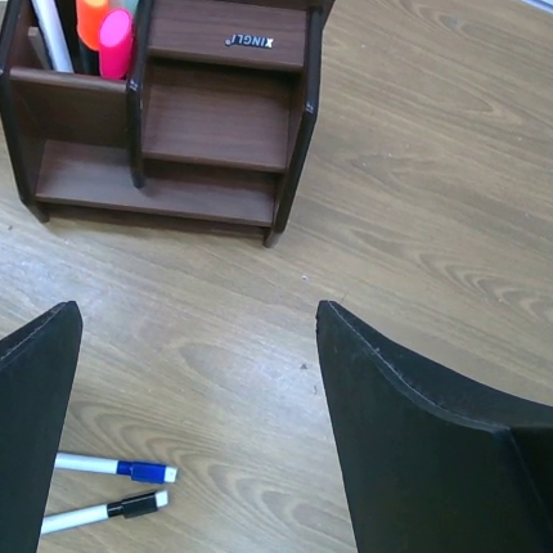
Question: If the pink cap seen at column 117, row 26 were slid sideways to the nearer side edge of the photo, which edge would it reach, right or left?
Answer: left

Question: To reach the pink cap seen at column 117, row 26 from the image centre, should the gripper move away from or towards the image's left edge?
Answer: towards

